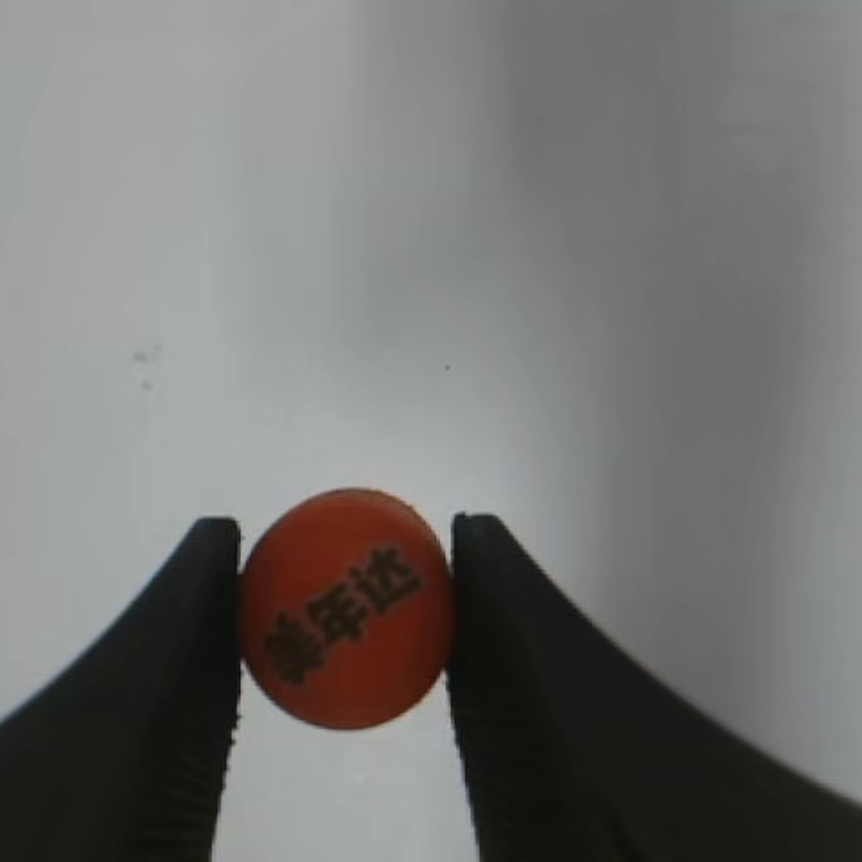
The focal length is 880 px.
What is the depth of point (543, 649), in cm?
8.4
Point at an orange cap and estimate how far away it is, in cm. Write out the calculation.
Pixel: (343, 584)
Edges: (345, 489), (345, 728)
Span in the image = 728 - 489 = 239 px
Real span: about 2.9 cm
Distance from the camera = focal length * real span / span in the image = 880 * 2.9 / 239 = 10.7 cm
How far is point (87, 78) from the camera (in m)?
0.235
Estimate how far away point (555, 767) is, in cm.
6.7
